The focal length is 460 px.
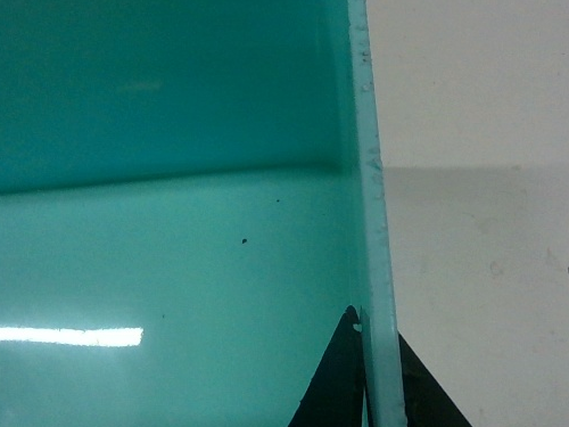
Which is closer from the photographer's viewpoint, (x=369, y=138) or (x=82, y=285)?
(x=369, y=138)

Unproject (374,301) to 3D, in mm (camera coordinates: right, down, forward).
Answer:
(14, 14, 70)

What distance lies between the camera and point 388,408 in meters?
0.07

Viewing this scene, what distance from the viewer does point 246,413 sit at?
159mm

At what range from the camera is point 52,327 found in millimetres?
182

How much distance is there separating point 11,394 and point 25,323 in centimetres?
2.6

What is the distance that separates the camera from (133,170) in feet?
0.62

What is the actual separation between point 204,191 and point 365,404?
0.13 meters

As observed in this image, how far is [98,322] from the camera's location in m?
0.18

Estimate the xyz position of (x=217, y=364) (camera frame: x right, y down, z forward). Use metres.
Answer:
(-0.024, 0.055, 0.166)

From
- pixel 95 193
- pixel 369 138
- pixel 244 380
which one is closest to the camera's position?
pixel 369 138

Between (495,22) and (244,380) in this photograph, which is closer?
(244,380)

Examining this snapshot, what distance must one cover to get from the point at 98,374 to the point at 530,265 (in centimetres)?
17.0

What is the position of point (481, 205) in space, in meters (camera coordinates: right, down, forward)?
(0.082, -0.003, 0.184)

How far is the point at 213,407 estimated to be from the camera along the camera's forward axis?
0.16 meters

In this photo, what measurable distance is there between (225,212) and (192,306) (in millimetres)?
38

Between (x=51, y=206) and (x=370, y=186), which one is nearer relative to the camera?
(x=370, y=186)

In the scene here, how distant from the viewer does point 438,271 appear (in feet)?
0.58

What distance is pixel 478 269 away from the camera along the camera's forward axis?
0.571 ft

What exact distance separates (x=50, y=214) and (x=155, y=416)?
94mm

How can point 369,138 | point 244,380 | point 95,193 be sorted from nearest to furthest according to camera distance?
point 369,138
point 244,380
point 95,193

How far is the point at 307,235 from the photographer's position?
17.3 centimetres
